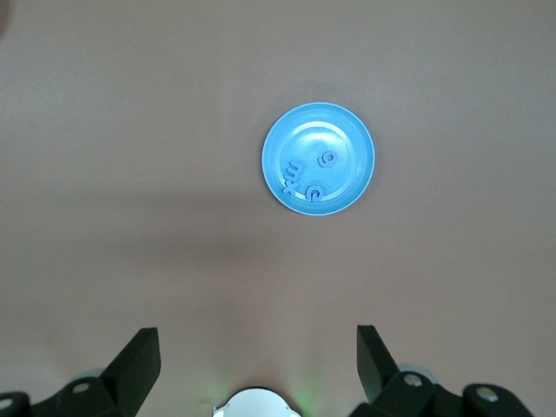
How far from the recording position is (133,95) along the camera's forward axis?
0.591m

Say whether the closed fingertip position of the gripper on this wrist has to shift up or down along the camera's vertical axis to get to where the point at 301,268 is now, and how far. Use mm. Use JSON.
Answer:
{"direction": "down", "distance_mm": 53}

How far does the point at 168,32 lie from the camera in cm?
56.9

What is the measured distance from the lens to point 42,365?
708 millimetres

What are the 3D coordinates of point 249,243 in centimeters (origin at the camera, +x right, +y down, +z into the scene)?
(-5.8, 6.5, 64.5)

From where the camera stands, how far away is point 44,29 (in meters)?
0.571

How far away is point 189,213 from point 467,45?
571 millimetres

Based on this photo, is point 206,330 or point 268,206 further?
point 206,330

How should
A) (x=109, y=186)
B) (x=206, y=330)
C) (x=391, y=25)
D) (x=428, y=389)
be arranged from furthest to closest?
(x=206, y=330)
(x=109, y=186)
(x=391, y=25)
(x=428, y=389)

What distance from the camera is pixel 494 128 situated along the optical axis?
0.593m

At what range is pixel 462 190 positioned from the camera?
616 mm

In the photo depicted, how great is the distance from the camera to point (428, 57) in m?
0.570

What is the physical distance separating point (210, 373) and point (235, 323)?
130mm

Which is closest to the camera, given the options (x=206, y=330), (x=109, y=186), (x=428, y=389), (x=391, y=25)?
(x=428, y=389)

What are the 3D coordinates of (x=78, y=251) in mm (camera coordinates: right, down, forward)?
(-395, 82, 654)

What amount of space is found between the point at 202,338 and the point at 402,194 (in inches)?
19.23

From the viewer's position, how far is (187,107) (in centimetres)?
59.4

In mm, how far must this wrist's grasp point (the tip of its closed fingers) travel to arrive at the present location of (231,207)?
478

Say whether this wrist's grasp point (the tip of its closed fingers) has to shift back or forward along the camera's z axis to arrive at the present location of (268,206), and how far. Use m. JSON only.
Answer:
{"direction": "forward", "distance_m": 0.465}

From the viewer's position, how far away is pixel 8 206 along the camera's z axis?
2.090ft

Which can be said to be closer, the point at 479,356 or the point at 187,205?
the point at 187,205

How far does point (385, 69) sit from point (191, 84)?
0.337 meters

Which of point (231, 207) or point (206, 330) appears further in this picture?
point (206, 330)

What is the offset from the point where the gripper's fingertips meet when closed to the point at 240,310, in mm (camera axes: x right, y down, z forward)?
(-69, 142, 509)

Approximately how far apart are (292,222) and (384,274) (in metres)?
0.207

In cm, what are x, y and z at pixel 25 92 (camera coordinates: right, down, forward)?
(-45.3, -20.9, 59.3)

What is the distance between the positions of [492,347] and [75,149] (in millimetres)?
904
